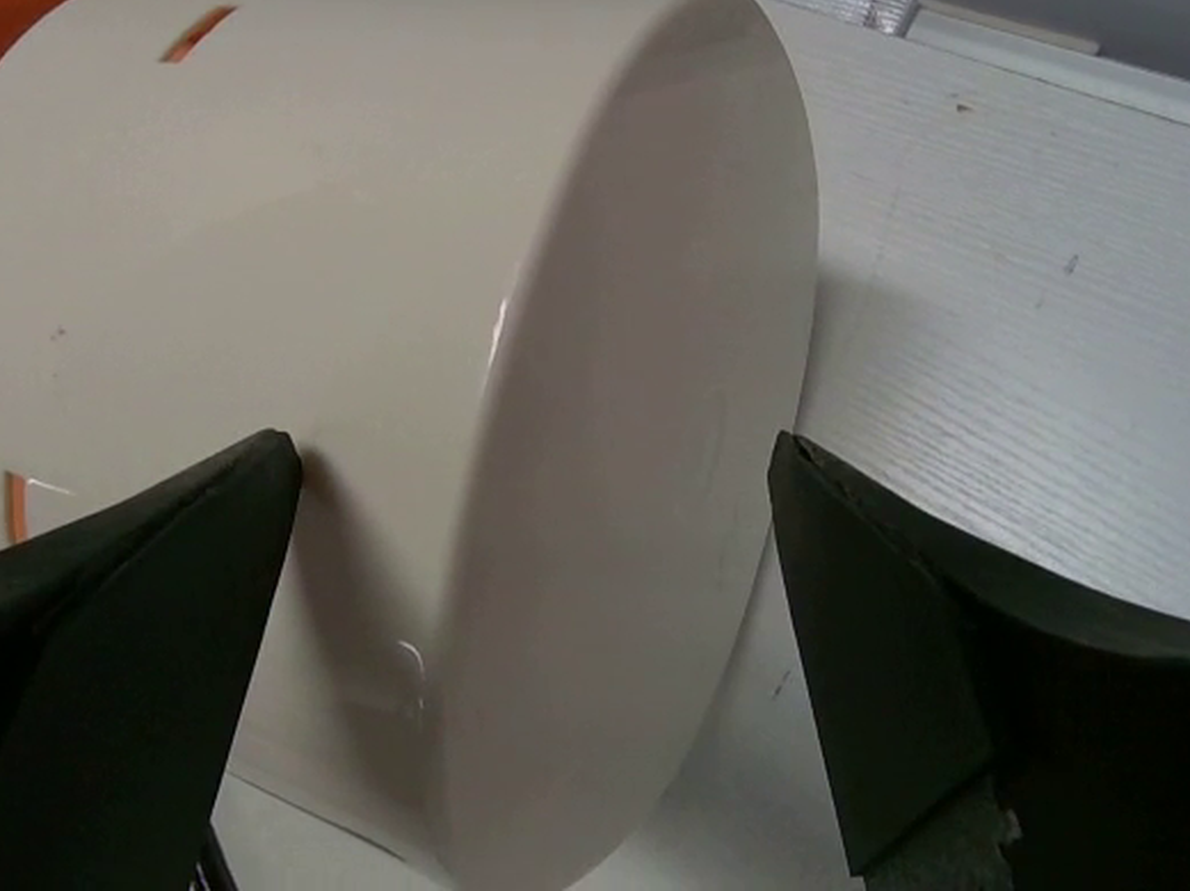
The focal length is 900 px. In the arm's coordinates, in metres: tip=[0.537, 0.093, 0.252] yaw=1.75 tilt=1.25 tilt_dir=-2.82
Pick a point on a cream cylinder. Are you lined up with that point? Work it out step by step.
Cream cylinder: at (412, 320)
Spot straight below the gripper: (533, 455)
Offset right in the picture ≈ -0.015 m
Offset up in the picture ≈ 0.020 m
Picture right, in the arm's axes = (cos(yaw), sin(yaw)) = (cos(1.75), sin(1.75)) = (-0.178, 0.984)
Picture up, in the arm's axes = (-sin(yaw), cos(yaw)) = (-0.984, -0.178)
Move = offset right × picture right + offset up × picture up = -0.015 × (-0.178, 0.984) + 0.020 × (-0.984, -0.178) = (-0.017, -0.018) m
Target = tip + move = (0.537, 0.093) + (-0.017, -0.018) = (0.520, 0.075) m
Length of the move = √((-0.017)² + (-0.018)²) = 0.025 m
Lined up (within 0.02 m)? 0.025 ≥ 0.02, so no
